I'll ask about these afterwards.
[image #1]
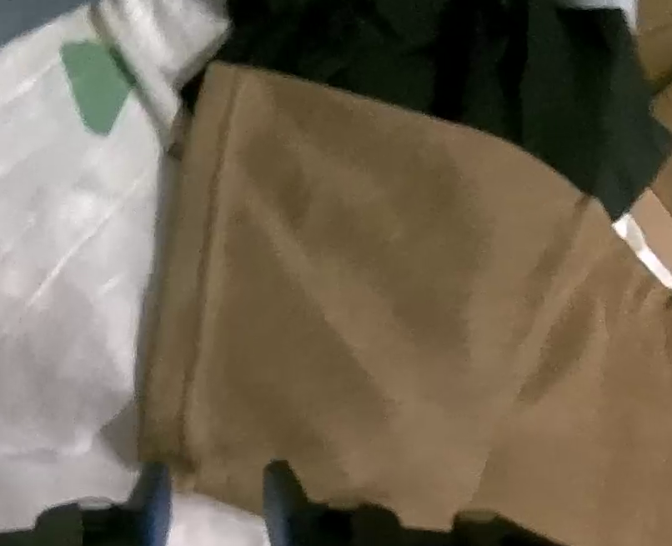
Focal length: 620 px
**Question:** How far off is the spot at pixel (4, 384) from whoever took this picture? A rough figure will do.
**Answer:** ~0.18 meters

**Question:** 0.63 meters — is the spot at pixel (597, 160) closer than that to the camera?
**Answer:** Yes

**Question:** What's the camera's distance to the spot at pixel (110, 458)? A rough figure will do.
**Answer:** ~0.19 meters

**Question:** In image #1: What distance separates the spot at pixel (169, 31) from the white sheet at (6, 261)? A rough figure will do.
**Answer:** ~0.14 meters

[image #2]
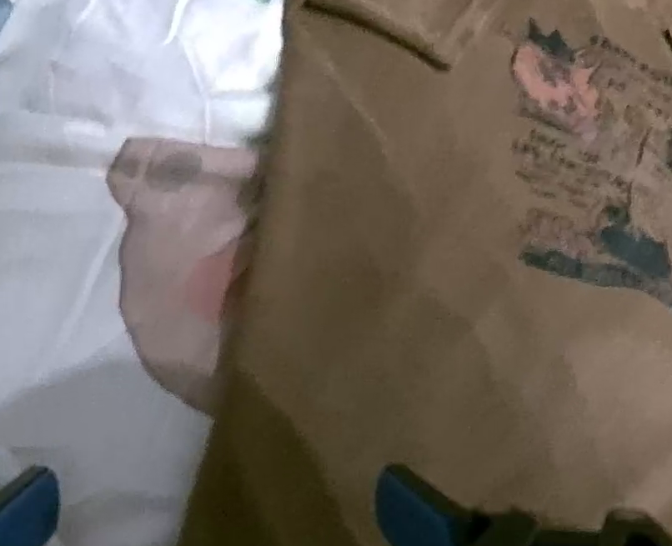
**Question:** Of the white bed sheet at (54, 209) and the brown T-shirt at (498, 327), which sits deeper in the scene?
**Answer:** The brown T-shirt

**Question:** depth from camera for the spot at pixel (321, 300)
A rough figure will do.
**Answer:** ~0.30 meters

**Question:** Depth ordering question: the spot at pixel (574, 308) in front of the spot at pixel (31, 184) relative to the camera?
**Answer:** No

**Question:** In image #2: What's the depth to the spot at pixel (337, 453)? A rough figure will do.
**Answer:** ~0.28 meters

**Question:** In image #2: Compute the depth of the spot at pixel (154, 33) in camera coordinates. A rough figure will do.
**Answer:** ~0.32 meters

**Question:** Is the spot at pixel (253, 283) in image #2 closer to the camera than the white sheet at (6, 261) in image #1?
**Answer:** No

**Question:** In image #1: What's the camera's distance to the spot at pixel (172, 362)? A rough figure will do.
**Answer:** ~0.21 meters

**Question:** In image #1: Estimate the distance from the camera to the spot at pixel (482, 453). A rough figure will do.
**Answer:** ~0.25 meters

